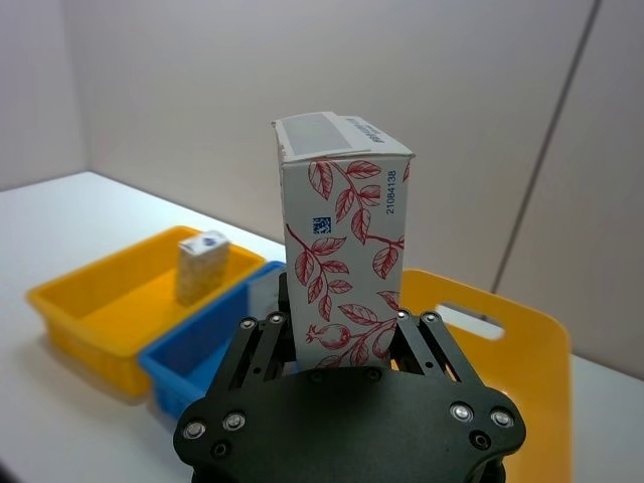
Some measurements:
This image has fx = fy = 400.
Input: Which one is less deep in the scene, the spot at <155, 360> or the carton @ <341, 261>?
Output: carton @ <341, 261>
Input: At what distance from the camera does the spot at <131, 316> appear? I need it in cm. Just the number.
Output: 54.2
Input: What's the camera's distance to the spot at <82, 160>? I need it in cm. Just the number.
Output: 96.3
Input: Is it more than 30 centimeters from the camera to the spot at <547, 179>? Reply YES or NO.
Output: YES.
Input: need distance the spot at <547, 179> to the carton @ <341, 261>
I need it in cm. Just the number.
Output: 48.8
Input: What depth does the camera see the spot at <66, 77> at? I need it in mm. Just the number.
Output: 869
